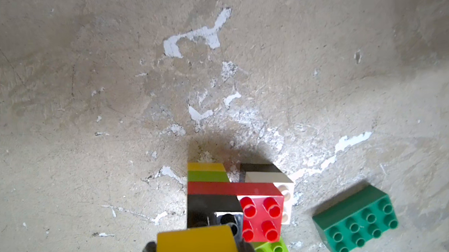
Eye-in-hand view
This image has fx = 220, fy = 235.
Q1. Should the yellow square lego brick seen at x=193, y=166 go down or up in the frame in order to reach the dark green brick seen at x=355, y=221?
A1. down

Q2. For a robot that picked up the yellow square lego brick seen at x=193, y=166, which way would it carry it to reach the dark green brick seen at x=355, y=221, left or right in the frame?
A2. right

